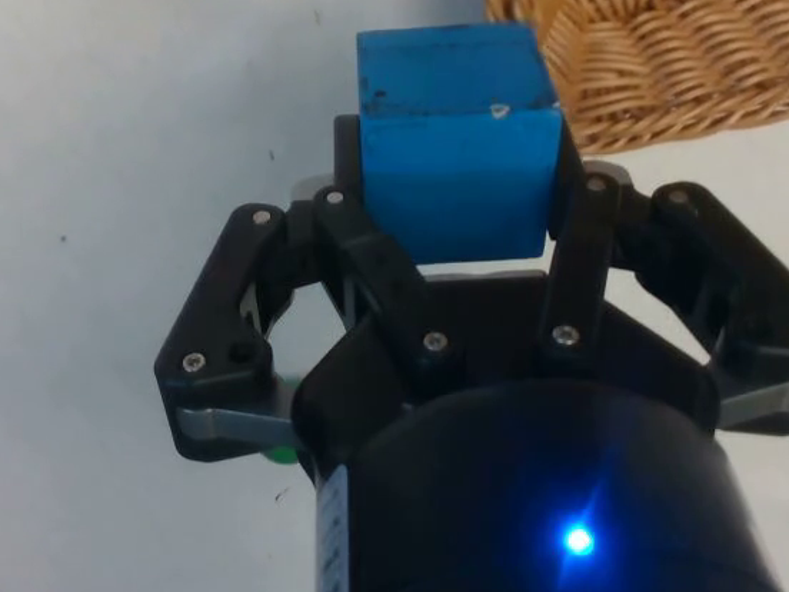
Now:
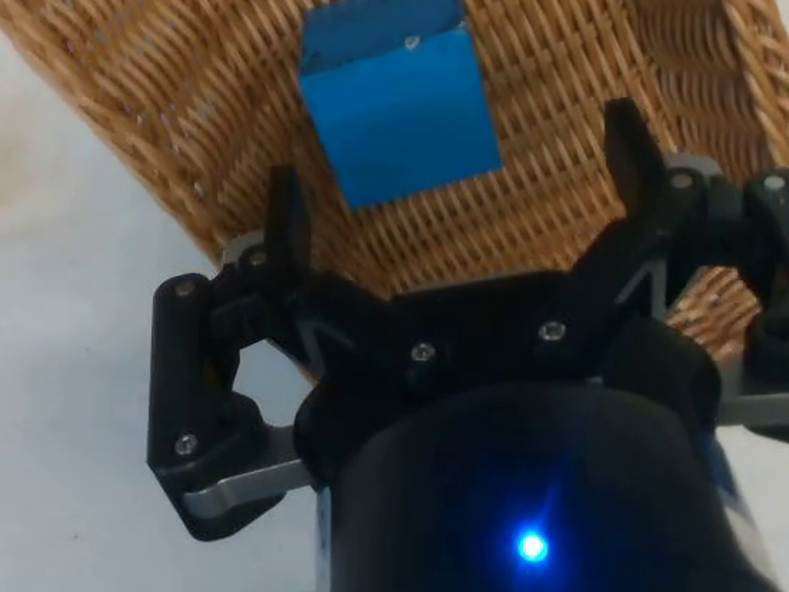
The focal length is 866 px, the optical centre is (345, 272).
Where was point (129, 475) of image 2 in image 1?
[158, 160]
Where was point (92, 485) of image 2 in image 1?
[109, 164]
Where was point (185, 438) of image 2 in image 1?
moved
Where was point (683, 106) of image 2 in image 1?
out of view
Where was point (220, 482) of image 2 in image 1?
moved
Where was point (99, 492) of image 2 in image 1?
[114, 176]
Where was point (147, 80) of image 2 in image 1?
out of view
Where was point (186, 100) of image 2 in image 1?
out of view
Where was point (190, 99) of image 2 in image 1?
out of view
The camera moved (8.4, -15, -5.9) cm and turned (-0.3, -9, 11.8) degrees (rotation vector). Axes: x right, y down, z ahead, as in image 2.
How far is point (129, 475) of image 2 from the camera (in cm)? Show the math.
Match in image 1: (158, 160)
Lens distortion: small
With the camera's turn undone = (158, 160) rotated by (0.3, 9, -11.8) degrees = (277, 184)
Parallax in y = 184 - 475 = -291 px
Pixels from centre = 184 - 272 = -88 px
Depth = (focal length * move down - pixels from centre * move ahead) / parallax = (866 * (-15) - (-88) * (-5.9)) / (-291) = (-12990 - 519.2) / (-291) = -13509.2 / (-291) = 46.4 cm
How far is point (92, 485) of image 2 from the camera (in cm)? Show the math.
Match in image 1: (109, 164)
Lens distortion: small
With the camera's turn undone = (109, 164) rotated by (0.3, 9, -11.8) degrees = (232, 198)
Parallax in y = 198 - 485 = -287 px
Pixels from centre = 198 - 272 = -74 px
Depth = (focal length * move down - pixels from centre * move ahead) / parallax = (866 * (-15) - (-74) * (-5.9)) / (-287) = (-12990 - 436.6) / (-287) = -13426.6 / (-287) = 46.8 cm
